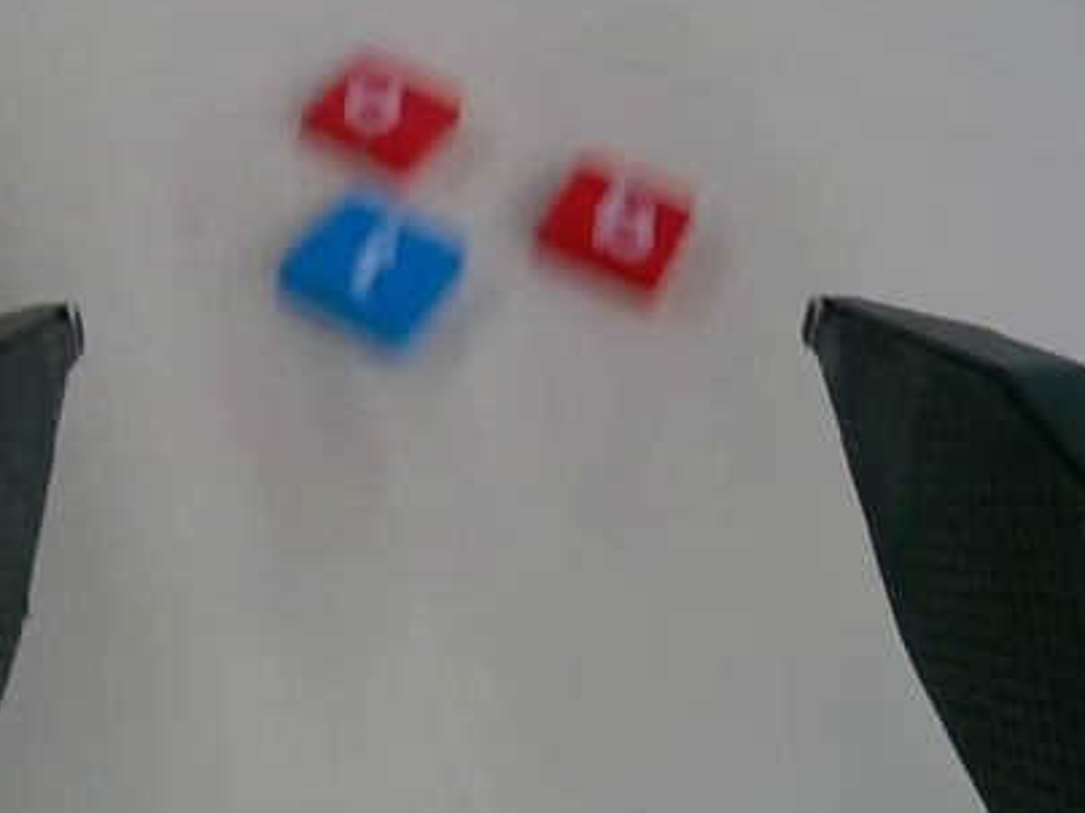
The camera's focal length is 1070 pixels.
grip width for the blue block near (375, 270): 3.6 centimeters.
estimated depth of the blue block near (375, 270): 24.0 centimeters.
